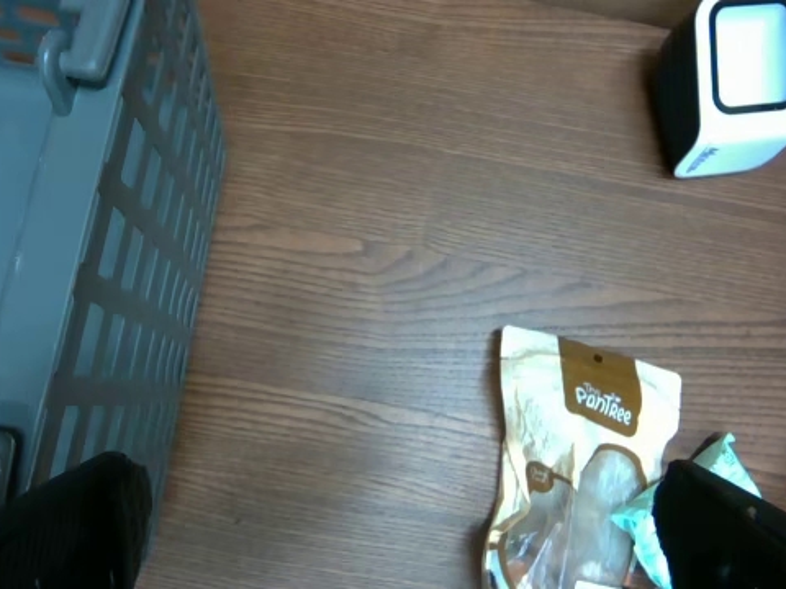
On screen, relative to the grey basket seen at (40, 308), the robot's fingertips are lower.
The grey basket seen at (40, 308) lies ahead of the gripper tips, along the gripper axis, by 6cm.
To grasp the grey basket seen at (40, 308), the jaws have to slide left.
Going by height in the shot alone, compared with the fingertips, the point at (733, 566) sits lower.
